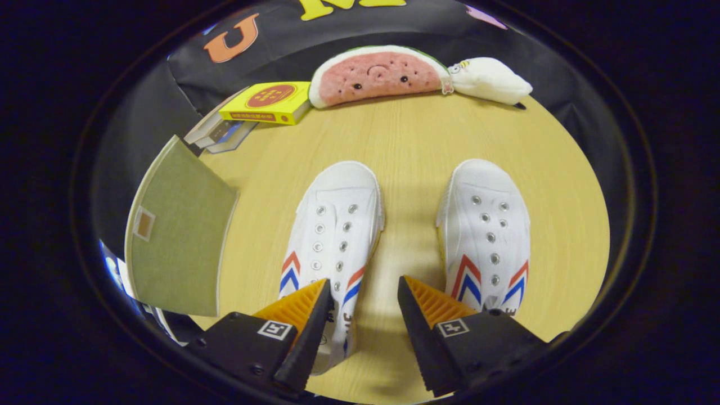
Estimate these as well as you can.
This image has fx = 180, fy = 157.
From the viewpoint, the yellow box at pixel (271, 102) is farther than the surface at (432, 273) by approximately 17.4 cm.
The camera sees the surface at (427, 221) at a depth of 17.2 cm.
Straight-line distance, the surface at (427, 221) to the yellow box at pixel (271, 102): 44.4 cm.
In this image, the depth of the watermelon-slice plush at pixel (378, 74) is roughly 24.2 cm.
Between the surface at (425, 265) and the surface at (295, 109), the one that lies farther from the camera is the surface at (295, 109).
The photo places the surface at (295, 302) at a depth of 10.1 cm.
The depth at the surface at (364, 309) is 14.4 cm.
